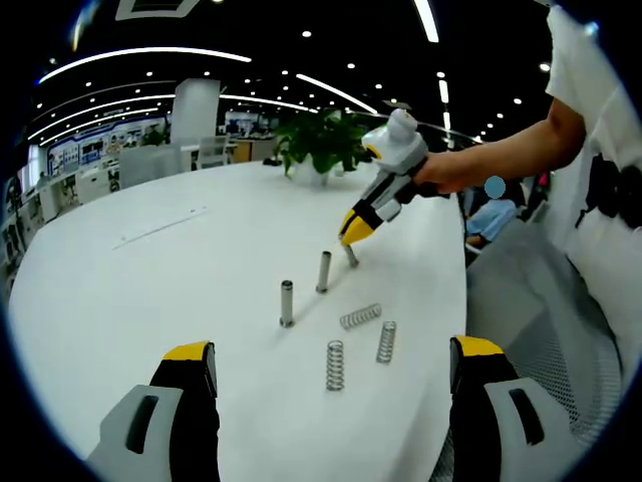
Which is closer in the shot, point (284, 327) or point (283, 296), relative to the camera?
point (283, 296)

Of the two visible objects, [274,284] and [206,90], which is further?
[206,90]

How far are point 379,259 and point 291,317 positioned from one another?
0.706 ft

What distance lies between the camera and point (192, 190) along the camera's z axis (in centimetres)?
61.5

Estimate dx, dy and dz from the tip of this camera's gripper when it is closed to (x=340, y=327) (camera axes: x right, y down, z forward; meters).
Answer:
(0.010, 0.039, 0.119)

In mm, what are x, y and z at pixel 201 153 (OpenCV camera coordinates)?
(-1783, -1270, 2373)

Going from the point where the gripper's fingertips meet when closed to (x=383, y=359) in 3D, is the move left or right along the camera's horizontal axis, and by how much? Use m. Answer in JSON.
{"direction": "right", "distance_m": 0.054}

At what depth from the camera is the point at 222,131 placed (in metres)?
4.948

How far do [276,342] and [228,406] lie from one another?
0.088 metres

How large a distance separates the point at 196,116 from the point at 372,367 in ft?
20.123

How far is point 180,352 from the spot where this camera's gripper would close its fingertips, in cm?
8.7

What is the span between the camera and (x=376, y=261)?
375mm

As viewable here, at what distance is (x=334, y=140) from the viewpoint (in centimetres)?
67.2

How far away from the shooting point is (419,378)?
178mm

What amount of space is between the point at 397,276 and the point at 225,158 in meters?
3.237

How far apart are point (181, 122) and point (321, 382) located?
5.987 m

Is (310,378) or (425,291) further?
(425,291)

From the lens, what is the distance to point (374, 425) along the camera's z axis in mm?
132

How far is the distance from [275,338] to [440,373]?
0.189 metres

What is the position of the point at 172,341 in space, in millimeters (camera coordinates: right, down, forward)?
(-171, 106, 166)

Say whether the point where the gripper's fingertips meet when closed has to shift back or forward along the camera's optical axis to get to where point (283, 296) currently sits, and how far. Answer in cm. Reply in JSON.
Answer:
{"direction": "forward", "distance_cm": 8.7}

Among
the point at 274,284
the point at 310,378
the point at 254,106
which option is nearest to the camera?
the point at 310,378

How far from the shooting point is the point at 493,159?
0.225 m

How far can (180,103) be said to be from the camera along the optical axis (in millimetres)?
3410

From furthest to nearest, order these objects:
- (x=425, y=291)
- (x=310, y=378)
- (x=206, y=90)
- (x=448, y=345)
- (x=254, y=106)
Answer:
(x=254, y=106) → (x=206, y=90) → (x=425, y=291) → (x=448, y=345) → (x=310, y=378)

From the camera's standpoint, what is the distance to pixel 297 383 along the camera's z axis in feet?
0.543

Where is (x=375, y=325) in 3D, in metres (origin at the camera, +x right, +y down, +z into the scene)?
(0.057, 0.099, 0.243)
